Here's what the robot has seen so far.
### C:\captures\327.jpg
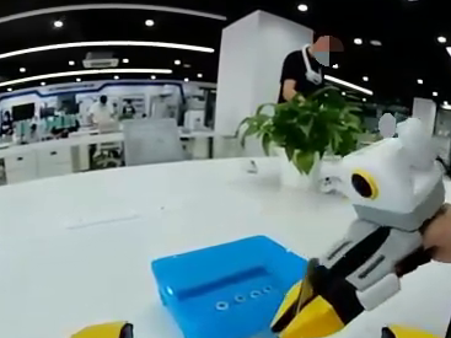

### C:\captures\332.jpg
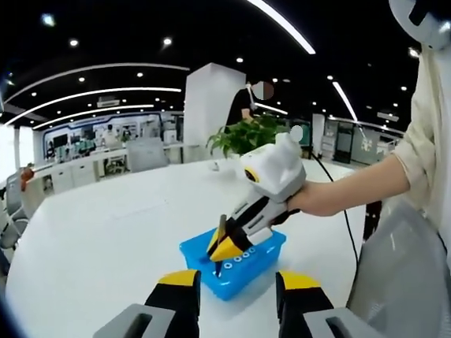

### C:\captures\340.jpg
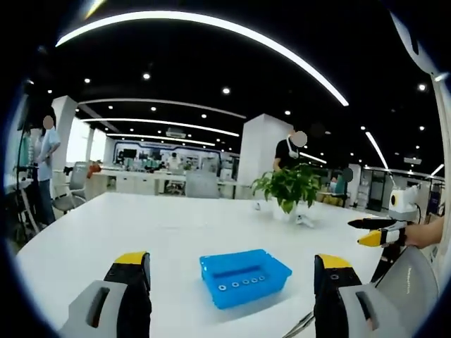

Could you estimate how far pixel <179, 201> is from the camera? From the viewpoint of this photo, pixel <179, 201> is 954 mm away.
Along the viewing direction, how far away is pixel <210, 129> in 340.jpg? Pixel <210, 129> in 340.jpg is at a depth of 4978 mm.
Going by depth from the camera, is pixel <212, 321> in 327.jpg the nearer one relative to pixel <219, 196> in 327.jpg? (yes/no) yes
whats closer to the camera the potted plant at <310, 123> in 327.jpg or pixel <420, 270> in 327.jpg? Checking the potted plant at <310, 123> in 327.jpg against pixel <420, 270> in 327.jpg, the one with less depth is pixel <420, 270> in 327.jpg.
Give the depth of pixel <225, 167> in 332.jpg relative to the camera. The photo places pixel <225, 167> in 332.jpg at a depth of 1090 mm.
